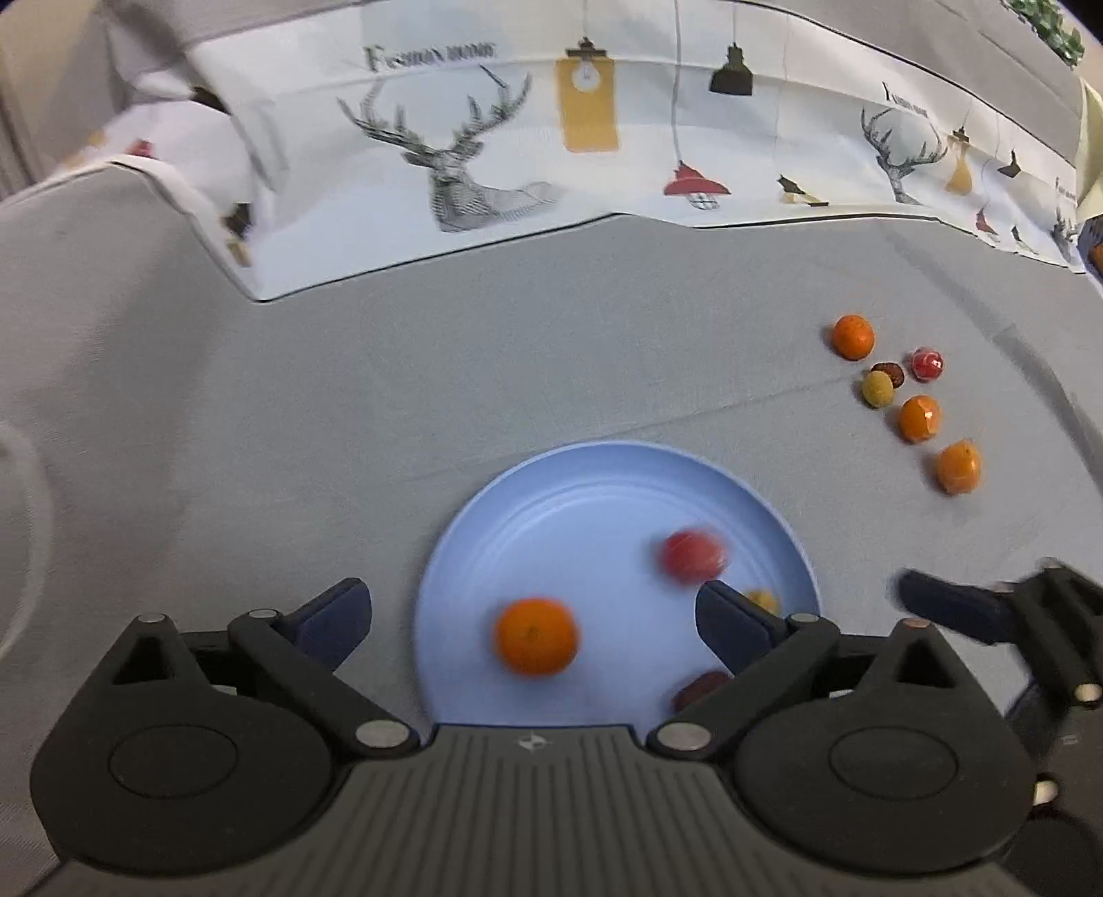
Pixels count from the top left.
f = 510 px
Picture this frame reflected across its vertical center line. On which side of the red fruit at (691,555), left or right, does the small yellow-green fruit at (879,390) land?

Left

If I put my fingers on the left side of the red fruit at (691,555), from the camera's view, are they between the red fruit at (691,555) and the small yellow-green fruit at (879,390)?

No

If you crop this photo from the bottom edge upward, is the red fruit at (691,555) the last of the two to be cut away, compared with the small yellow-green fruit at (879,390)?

No

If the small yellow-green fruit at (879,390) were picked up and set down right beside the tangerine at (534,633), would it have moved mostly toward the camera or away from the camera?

Toward the camera

